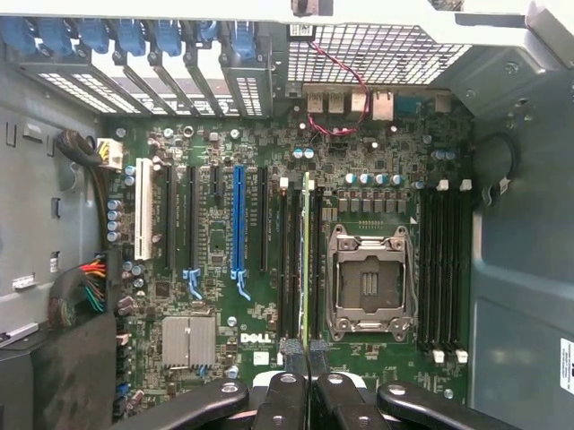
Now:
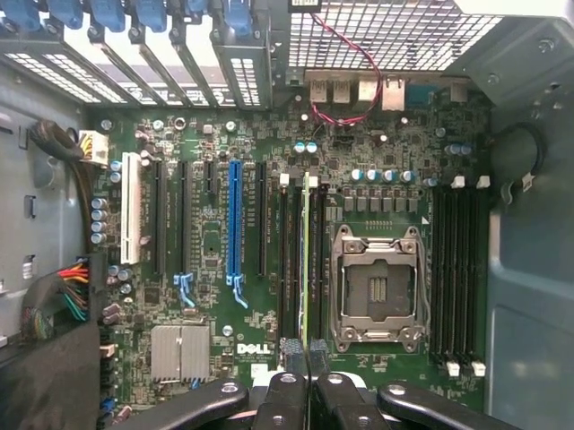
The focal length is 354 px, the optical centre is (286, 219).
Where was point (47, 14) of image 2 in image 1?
[78, 41]
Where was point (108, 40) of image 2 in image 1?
[130, 63]
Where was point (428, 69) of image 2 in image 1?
[414, 83]
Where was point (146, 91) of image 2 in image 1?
[157, 102]
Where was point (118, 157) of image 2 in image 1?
[132, 162]
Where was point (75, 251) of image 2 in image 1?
[93, 248]
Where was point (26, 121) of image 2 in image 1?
[53, 131]
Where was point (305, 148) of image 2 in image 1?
[303, 154]
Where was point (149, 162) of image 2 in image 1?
[160, 167]
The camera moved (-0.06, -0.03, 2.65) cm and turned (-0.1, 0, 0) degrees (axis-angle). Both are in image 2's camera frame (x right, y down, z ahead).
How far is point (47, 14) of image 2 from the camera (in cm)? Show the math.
In image 1: (78, 41)
Lens distortion: small
Corrected for the turn = (78, 41) rotated by (0.1, 0, 0) degrees = (78, 40)
Shift in x = 78 − 47 = 31 px
Pixels from centre = 78 − 286 = -208 px
Depth = (focal length × move right − pixels from centre × move ahead) / shift = (354 × (-0.06) − (-208) × 2.65) / 31 = (-21.24 − (-551.2)) / 31 = 529.96 / 31 = 17.1 cm
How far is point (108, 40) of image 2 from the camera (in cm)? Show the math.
In image 1: (130, 63)
Lens distortion: small
Corrected for the turn = (130, 63) rotated by (0.1, 0, 0) degrees = (130, 62)
Shift in x = 130 − 108 = 22 px
Pixels from centre = 130 − 286 = -156 px
Depth = (focal length × move right − pixels from centre × move ahead) / shift = (354 × (-0.06) − (-156) × 2.65) / 22 = (-21.24 − (-413.4)) / 22 = 392.16 / 22 = 17.8 cm
